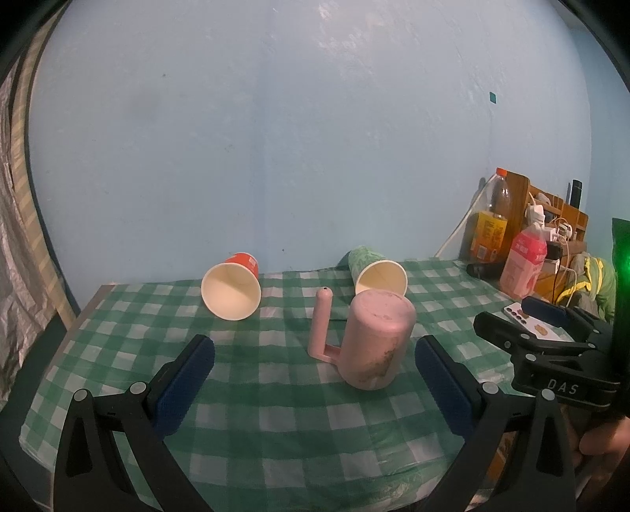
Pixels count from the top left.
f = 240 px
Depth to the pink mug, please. 21.2 cm
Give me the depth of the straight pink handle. 26.2 cm
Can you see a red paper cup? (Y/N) Y
